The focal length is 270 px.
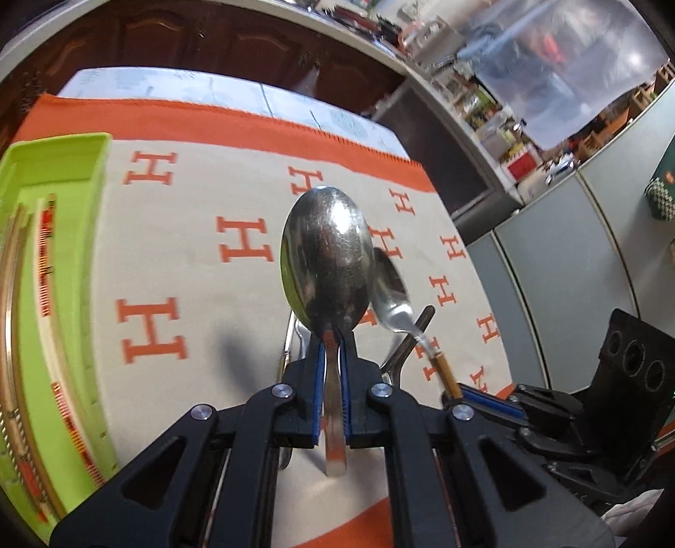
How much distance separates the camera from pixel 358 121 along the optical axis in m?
0.466

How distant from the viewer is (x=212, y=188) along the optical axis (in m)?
0.211

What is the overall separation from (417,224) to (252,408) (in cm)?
36.8

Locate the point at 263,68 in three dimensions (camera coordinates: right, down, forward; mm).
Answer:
(-241, -670, 641)

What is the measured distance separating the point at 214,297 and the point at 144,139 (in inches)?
7.15

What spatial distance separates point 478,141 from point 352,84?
0.513 meters

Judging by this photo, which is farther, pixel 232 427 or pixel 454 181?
pixel 454 181

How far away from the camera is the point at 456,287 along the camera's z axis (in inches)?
14.68

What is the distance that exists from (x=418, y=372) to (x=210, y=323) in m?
0.206

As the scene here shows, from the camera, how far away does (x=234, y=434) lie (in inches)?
2.43

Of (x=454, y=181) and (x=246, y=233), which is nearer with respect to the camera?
(x=246, y=233)

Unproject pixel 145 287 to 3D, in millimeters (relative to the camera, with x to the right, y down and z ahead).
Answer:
(-132, 10, 147)

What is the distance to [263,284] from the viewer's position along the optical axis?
0.665 feet

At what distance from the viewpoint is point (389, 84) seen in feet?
2.791

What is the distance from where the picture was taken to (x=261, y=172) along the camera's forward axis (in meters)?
0.252

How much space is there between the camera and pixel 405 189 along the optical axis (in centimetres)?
41.8

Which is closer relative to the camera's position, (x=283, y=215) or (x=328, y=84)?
(x=283, y=215)

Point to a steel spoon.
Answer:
(325, 254)
